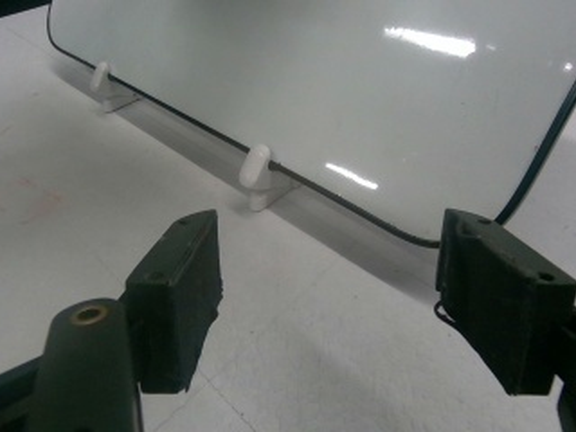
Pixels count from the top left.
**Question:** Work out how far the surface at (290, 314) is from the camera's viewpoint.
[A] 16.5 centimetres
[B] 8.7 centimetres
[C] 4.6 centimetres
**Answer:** A

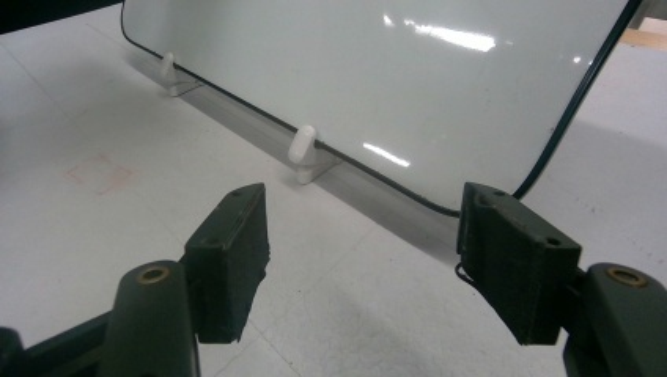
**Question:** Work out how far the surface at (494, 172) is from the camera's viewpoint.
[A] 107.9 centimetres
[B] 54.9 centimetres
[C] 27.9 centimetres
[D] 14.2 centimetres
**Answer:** D

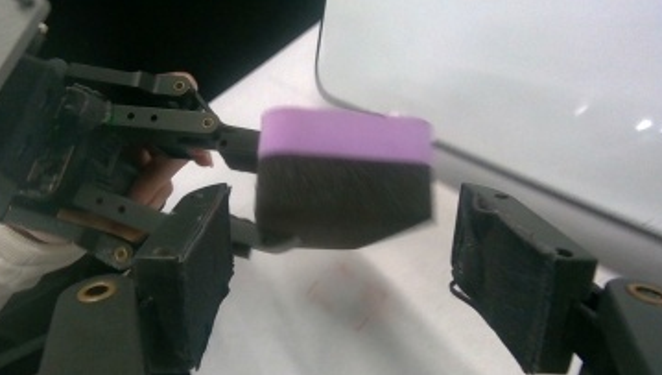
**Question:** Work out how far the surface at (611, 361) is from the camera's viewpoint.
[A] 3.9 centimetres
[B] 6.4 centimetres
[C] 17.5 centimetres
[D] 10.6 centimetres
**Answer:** B

